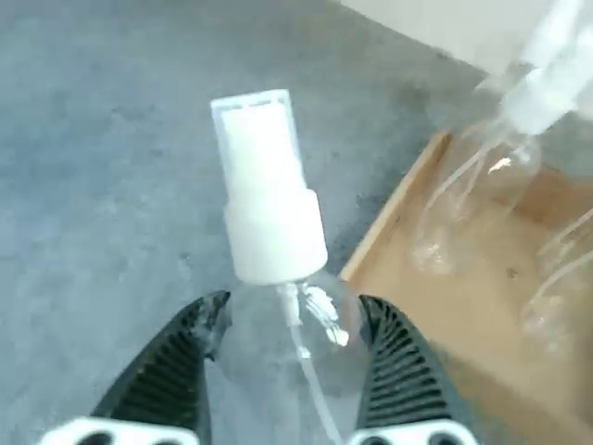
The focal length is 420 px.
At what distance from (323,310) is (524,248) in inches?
8.61

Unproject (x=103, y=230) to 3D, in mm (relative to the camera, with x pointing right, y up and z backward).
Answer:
(-125, -5, -257)

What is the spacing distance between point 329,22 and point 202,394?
1.458ft

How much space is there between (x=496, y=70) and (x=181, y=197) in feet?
1.067

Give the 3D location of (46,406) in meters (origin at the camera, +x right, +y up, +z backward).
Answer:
(-0.120, -0.085, -0.192)

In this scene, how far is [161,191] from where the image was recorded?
0.280 meters

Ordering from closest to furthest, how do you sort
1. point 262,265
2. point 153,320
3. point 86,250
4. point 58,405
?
point 262,265, point 58,405, point 153,320, point 86,250

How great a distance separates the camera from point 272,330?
0.100 meters

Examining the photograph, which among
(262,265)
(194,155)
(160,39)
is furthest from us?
(160,39)

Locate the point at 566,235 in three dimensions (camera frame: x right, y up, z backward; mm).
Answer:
(173, -9, -281)

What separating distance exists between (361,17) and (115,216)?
0.353m

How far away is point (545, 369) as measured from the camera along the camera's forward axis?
0.222m

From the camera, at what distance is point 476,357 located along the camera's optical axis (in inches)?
8.80

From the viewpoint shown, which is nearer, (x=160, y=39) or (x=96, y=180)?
(x=96, y=180)

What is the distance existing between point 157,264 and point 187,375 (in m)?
0.166

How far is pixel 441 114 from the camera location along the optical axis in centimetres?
36.2

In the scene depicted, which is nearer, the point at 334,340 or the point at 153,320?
the point at 334,340

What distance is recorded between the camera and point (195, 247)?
255 mm

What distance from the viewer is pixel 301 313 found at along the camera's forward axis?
0.101m

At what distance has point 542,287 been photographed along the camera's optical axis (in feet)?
0.837

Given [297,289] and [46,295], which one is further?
[46,295]

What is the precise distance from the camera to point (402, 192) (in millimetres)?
241

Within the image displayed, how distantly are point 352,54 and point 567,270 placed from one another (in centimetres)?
27.4
